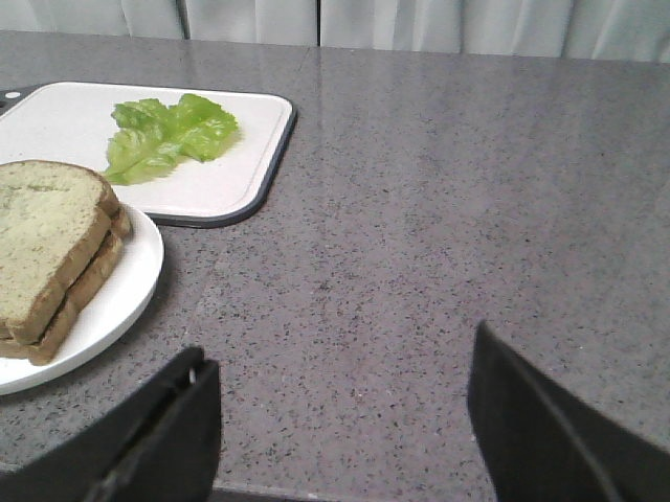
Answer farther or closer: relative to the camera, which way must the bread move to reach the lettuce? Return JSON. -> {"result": "farther"}
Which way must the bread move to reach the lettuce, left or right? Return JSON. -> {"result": "right"}
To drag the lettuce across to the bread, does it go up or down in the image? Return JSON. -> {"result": "down"}
